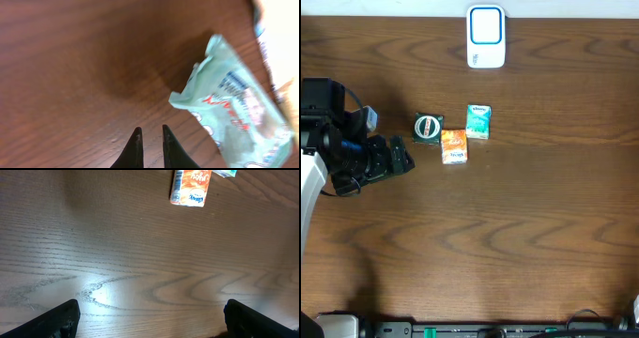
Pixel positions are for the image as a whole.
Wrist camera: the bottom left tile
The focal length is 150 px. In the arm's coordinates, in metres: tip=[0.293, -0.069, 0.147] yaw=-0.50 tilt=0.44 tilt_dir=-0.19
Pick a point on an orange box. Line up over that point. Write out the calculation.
Orange box: pixel (191, 187)
Spot straight below the gripper: (107, 245)
Offset right in the image ≈ 0.122 m
Offset up in the image ≈ 0.086 m
Image right, in the arm's axes = (cos(yaw), sin(yaw)) = (cos(-0.50), sin(-0.50)) = (0.878, -0.479)
Image up, in the arm's axes = (-sin(yaw), cos(yaw)) = (0.479, 0.878)
Move = offset right × image right + offset up × image up = 0.122 × (0.878, -0.479) + 0.086 × (0.479, 0.878) = (0.148, 0.017) m
Goal = tip + move = (0.293, -0.069) + (0.148, 0.017) = (0.441, -0.052) m
Length of the move = √(0.148² + 0.017²) = 0.149 m
Lined up before the move (within 0.02 m)? 0.149 ≥ 0.02, so no
